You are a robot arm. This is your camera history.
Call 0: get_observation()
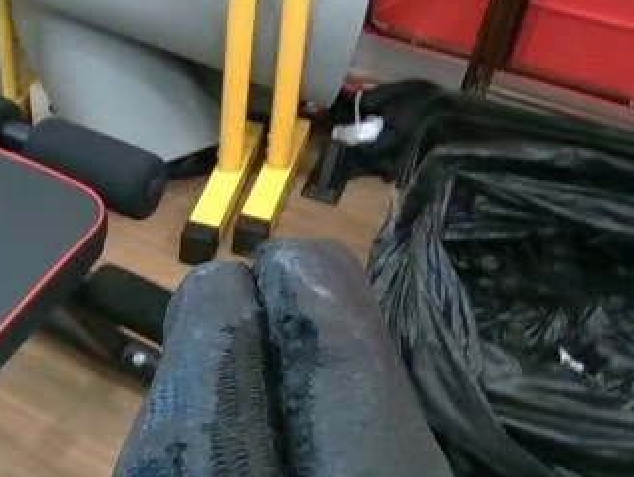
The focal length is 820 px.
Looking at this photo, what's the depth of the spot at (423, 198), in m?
0.974 metres.
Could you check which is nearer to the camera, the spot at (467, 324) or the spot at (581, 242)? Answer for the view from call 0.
The spot at (467, 324).
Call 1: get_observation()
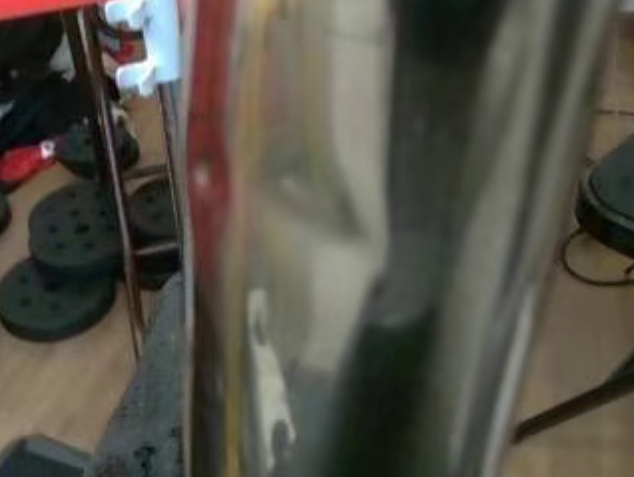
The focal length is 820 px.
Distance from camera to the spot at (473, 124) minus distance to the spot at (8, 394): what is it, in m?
-1.143 metres.
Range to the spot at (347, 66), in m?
0.072 metres.
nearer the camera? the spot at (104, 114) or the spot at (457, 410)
The spot at (457, 410).
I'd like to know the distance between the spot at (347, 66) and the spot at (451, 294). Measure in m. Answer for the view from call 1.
0.022 metres.
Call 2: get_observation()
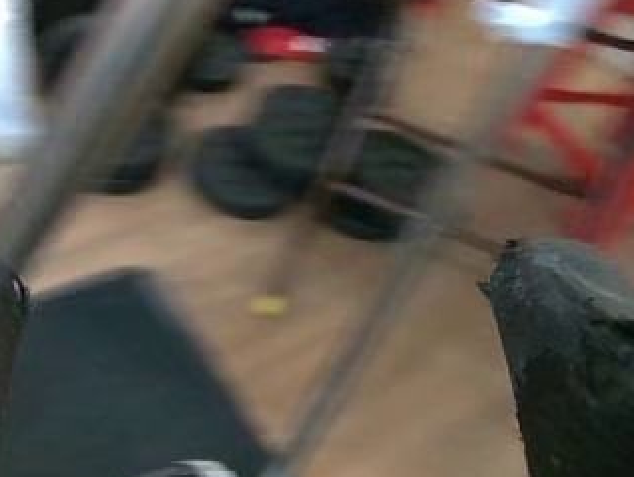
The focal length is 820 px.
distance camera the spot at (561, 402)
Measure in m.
0.088 metres.
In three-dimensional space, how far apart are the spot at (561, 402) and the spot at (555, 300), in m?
0.011 metres.
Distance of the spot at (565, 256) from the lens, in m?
0.102 metres.
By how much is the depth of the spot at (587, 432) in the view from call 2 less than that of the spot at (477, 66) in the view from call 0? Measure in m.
1.227 metres.
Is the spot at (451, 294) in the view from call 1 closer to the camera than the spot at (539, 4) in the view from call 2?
Yes.
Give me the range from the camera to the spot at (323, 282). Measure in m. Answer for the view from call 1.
0.074 metres.
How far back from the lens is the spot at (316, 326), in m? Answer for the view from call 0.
0.079 metres.
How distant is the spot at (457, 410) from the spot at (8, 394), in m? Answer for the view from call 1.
1.257 metres.
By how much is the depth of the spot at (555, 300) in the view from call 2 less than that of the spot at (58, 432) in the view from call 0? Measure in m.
0.908 metres.
